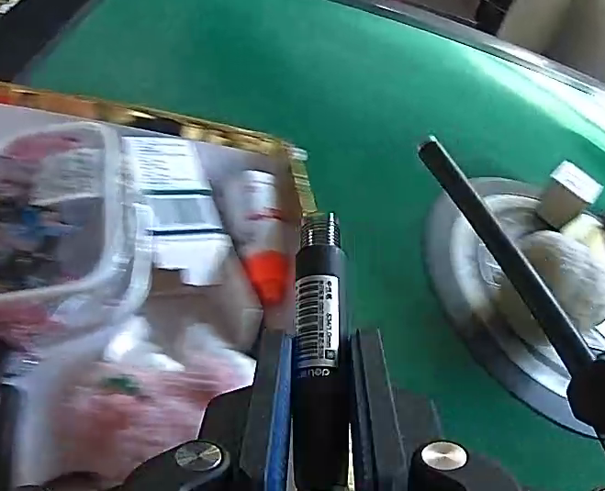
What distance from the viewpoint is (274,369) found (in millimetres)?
106

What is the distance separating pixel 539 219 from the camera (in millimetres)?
406

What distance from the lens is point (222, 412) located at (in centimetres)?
9.8

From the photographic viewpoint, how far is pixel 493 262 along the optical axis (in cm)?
35.2

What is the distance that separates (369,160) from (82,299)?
25.1 cm

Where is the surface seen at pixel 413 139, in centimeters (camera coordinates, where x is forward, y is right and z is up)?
(43.4, 8.8, 8.4)

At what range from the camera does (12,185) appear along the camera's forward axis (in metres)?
0.215

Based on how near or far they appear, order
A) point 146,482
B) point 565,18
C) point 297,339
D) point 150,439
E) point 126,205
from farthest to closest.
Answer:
point 565,18
point 126,205
point 150,439
point 297,339
point 146,482

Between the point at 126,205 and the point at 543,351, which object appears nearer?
the point at 126,205

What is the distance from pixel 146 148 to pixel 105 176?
2.03 inches

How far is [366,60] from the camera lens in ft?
1.679

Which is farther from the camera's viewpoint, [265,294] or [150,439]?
[265,294]

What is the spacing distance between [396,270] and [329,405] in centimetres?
21.7

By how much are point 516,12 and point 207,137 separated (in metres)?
1.836

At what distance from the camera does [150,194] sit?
0.812 feet

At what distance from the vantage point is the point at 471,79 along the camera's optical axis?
0.560 m

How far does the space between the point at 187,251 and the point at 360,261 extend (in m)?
0.116

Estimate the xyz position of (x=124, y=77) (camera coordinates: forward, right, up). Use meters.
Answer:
(0.378, -0.129, 0.119)

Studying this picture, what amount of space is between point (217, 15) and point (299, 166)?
0.891 feet

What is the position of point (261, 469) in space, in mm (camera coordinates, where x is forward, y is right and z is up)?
(79, -6, -33)

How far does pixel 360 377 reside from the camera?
4.07 inches

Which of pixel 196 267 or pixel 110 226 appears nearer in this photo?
pixel 110 226

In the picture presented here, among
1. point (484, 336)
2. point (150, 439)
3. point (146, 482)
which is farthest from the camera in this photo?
point (484, 336)
